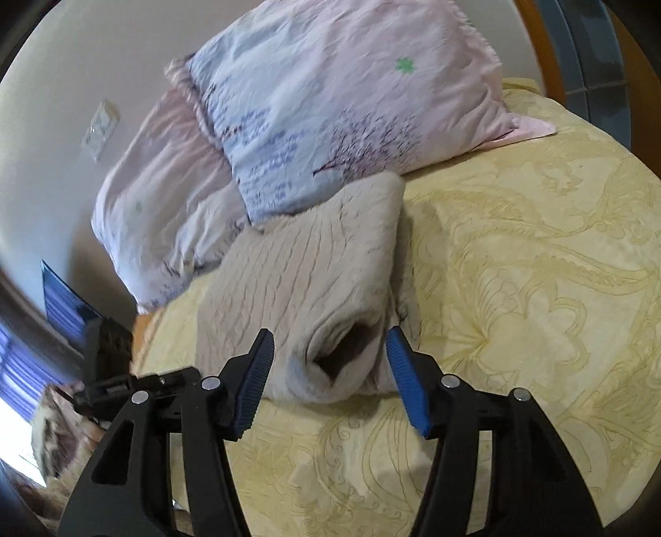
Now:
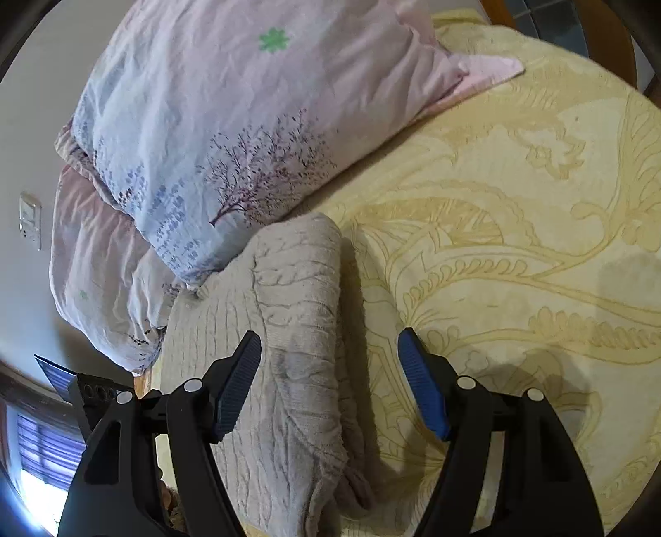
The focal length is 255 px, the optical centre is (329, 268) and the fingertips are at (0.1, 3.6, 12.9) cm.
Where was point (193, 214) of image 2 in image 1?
[300, 161]
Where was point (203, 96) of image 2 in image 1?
[347, 81]
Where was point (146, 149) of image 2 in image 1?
[280, 100]
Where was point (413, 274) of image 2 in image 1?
[465, 228]
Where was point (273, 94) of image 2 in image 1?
[397, 99]
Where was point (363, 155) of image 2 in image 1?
[439, 161]
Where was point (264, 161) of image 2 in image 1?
[375, 140]
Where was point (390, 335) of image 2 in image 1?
[447, 259]
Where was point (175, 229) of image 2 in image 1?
[275, 169]
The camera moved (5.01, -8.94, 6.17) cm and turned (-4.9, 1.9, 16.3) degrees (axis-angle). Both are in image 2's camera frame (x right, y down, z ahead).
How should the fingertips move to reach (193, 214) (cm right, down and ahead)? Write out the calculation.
Same point in image 1: (300, 161)
Lens distortion: noticeable, but triangulation still works here
Without the rotation = (300, 161) rotated by (4.9, -1.9, -16.3) degrees = (257, 148)
Shift in y = 148 − 214 = -66 px
Pixels from centre = 148 − 268 = -120 px
Depth = (focal length × move down − pixels from centre × move ahead) / shift = (255 × (-8.94) − (-120) × 6.17) / (-66) = (-2279.7 − (-740.4)) / (-66) = -1539.3 / (-66) = 23.3 cm
Right of the camera ≈ -14.2 cm
Down from the camera ≈ -5.6 cm
From the fingertips = (right, down, depth) − fingertips = (-14.2, -5.6, 23.3) − (0.1, 3.6, 12.9) = (-14.3, -9.2, 10.4) cm
Between the fingers? no
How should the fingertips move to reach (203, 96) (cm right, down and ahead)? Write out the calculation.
Same point in image 1: (347, 81)
Lens distortion: too large to triangulate
Depth by eye ≈ 15.0 cm
Right of the camera ≈ -10.1 cm
Down from the camera ≈ -13.8 cm
From the fingertips = (right, down, depth) − fingertips = (-10.1, -13.8, 15.0) − (0.1, 3.6, 12.9) = (-10.2, -17.4, 2.1) cm
Between the fingers? no
